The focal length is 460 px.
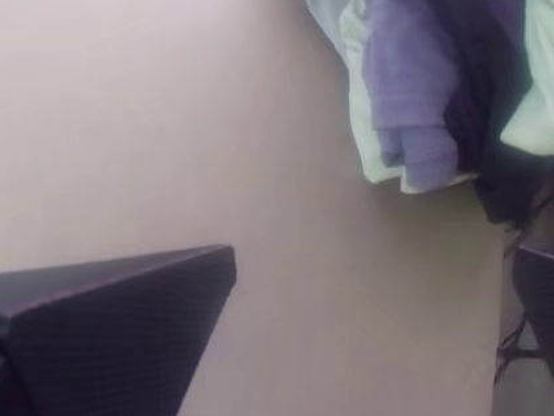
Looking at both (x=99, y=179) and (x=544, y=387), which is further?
(x=544, y=387)

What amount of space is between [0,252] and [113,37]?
192 mm

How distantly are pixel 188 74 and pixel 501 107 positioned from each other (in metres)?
0.24

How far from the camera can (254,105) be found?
1.181 ft

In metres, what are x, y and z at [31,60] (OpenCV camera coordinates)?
(-0.211, -0.110, 0.325)

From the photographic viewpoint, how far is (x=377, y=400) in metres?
0.33

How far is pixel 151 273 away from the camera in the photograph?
0.261ft

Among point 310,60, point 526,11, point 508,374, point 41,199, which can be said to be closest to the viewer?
point 526,11

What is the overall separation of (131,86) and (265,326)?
0.683 feet

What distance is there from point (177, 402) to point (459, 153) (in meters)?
0.26

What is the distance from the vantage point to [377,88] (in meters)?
0.29

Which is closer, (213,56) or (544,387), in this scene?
(213,56)

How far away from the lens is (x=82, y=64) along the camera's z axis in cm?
33.4

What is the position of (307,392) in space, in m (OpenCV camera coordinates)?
(0.017, 0.139, 0.323)

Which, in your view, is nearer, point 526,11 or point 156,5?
point 526,11

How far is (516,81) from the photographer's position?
25.7cm

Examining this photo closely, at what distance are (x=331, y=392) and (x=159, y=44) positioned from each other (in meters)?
0.30

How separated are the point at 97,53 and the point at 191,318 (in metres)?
0.31

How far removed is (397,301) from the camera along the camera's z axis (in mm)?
352

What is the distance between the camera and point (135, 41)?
0.35 m

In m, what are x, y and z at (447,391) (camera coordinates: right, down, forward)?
(0.134, 0.160, 0.344)

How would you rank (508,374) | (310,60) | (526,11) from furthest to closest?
(508,374)
(310,60)
(526,11)

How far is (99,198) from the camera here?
320 mm
